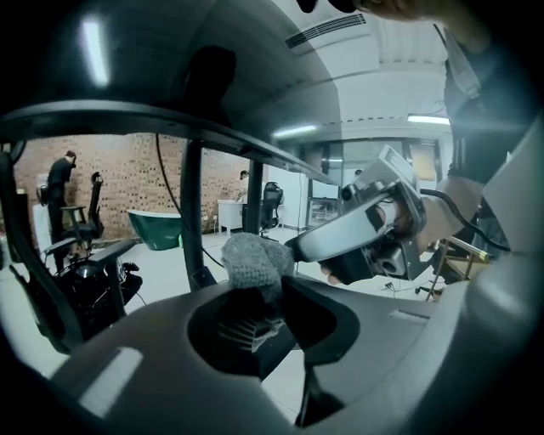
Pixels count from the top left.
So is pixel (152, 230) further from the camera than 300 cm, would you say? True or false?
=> false
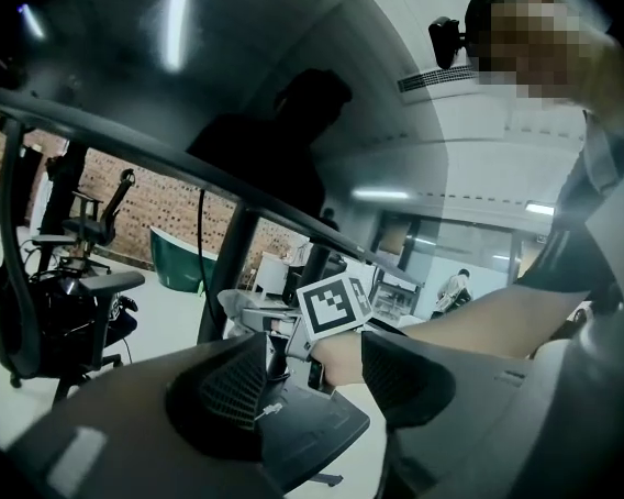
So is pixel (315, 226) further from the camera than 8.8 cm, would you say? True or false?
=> true
